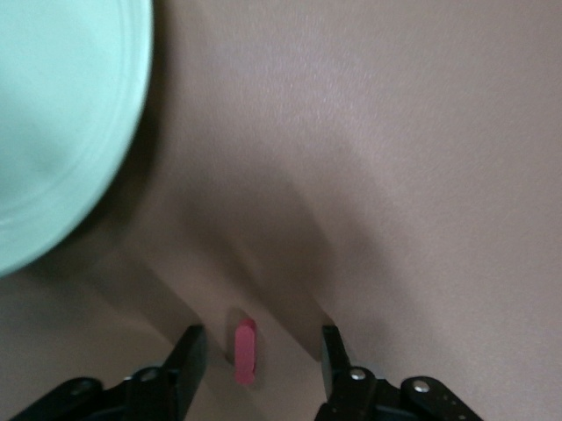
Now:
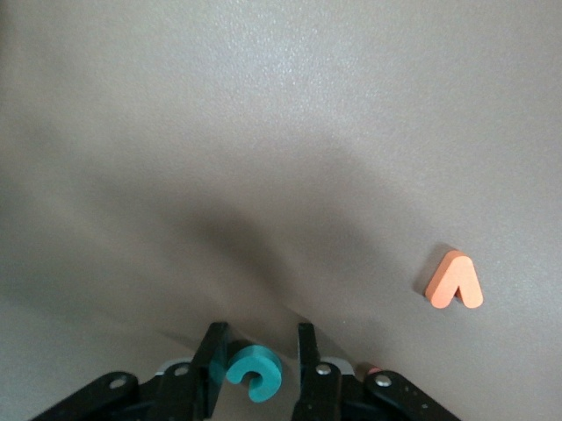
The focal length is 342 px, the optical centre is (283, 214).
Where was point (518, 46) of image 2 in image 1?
out of view
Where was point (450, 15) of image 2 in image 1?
[535, 269]
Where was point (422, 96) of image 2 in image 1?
[492, 324]
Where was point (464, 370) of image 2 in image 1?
out of view
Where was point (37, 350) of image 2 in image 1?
out of view
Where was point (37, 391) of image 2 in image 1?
out of view
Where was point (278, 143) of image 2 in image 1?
[358, 328]
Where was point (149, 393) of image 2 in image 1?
on the gripper
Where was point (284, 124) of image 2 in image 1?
[367, 315]
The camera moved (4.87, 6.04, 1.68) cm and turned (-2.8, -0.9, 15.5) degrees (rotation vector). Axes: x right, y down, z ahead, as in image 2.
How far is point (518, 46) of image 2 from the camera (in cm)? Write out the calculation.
Match in image 1: out of view, so can't triangulate
Depth by eye: about 12.7 cm
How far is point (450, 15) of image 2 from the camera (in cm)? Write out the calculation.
Match in image 1: (535, 269)
Lens distortion: small
Corrected for the turn = (535, 269) rotated by (2.8, 0.9, -15.5) degrees = (546, 182)
Disparity in y = 182 - 15 = 167 px
Pixels from centre = 182 - 214 = -32 px
Depth = (focal length * move down - pixels from centre * move ahead) / disparity = (342 * 6.04 - (-32) * 1.68) / 167 = (2065.68 - (-53.76)) / 167 = 2119.44 / 167 = 12.7 cm
